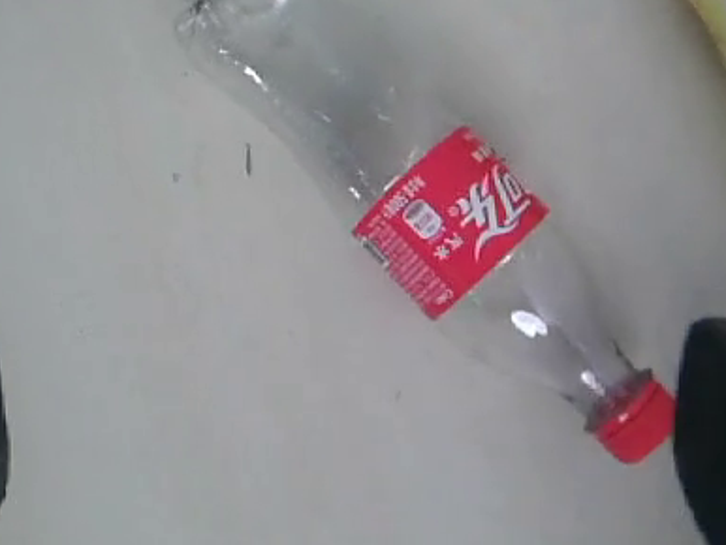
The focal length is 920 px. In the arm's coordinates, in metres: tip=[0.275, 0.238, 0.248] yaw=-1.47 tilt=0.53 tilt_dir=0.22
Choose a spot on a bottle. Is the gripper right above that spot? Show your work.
Bottle: pixel (418, 186)
Spot straight below the gripper: (364, 327)
Offset right in the image ~ 0.019 m
Offset up in the image ~ 0.051 m
Image right, in the arm's axes = (cos(yaw), sin(yaw)) = (cos(-1.47), sin(-1.47)) = (0.101, -0.995)
Image up, in the arm's axes = (-sin(yaw), cos(yaw)) = (0.995, 0.101)
Move = offset right * image right + offset up * image up = 0.019 * (0.101, -0.995) + 0.051 * (0.995, 0.101) = (0.053, -0.014) m
New position = tip + move = (0.275, 0.238) + (0.053, -0.014) = (0.328, 0.224) m
Distance to move = sqrt(0.053**2 + (-0.014)**2) = 0.055 m
Lined up (within 0.02 m)? 0.055 >= 0.02, so no
